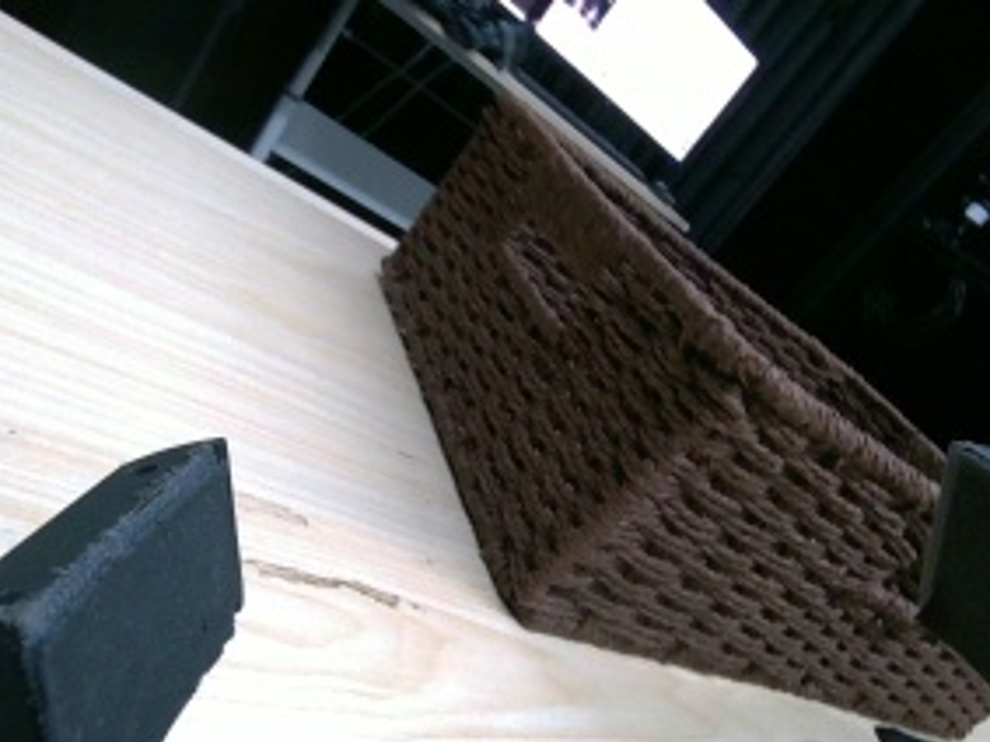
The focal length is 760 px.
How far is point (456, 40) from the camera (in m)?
1.76
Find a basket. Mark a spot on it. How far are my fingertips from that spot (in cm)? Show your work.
Where the fingertips would meet: pixel (579, 471), depth: about 11.4 cm
Basket: pixel (690, 474), depth: about 24.1 cm
Ahead = object depth - fingertip depth = 24.1 - 11.4 = 12.7 cm
Right of the fingertips: about 4.6 cm
Down from the fingertips: about 0.9 cm
Distance = sqrt(ahead^2 + right^2 + down^2) = sqrt(12.7^2 + 4.6^2 + 0.9^2) = 13.5 cm
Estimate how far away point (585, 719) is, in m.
0.25
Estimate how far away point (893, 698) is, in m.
0.40
